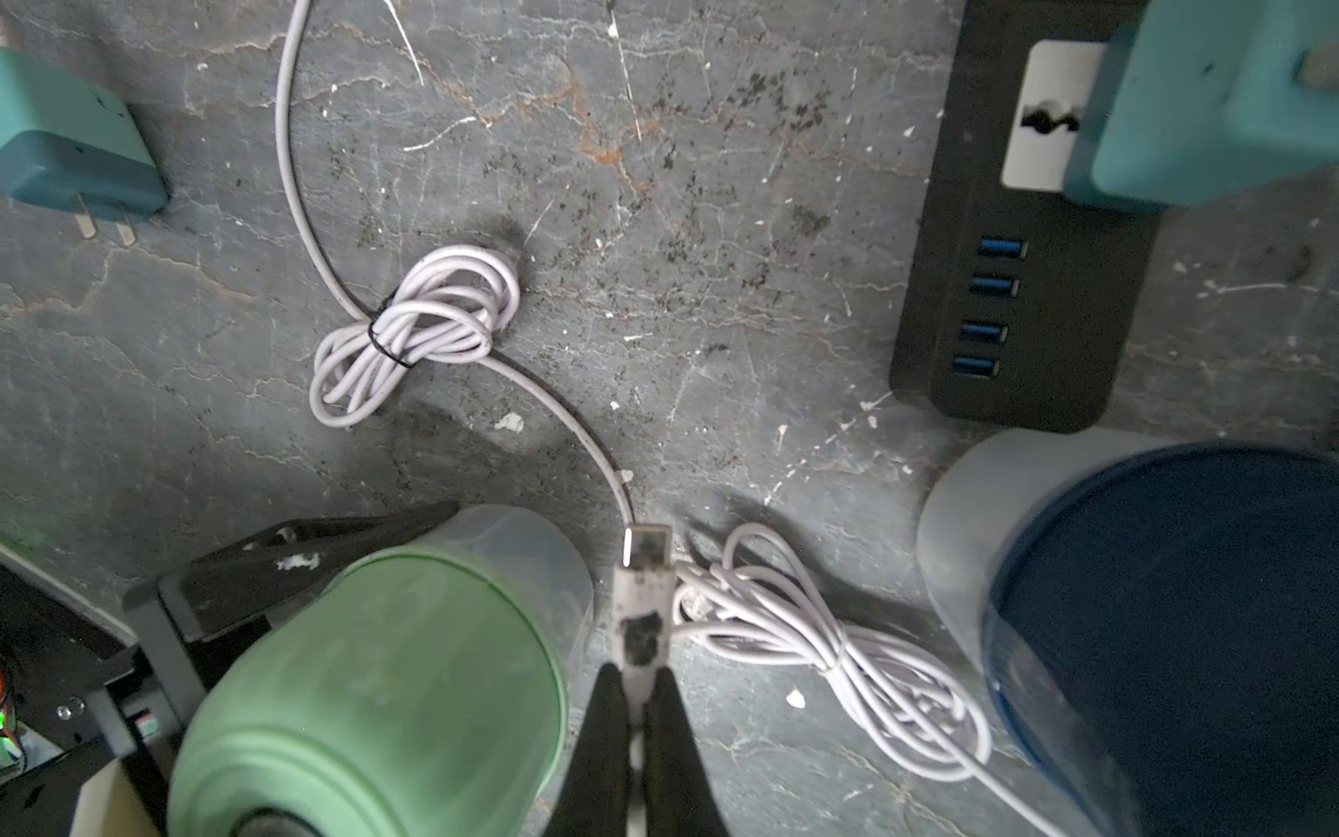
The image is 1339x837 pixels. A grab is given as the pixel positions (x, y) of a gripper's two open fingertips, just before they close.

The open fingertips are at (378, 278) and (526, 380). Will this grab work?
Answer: Yes

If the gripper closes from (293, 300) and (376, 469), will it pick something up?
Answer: No

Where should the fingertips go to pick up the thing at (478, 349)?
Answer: [[391, 276], [452, 400]]

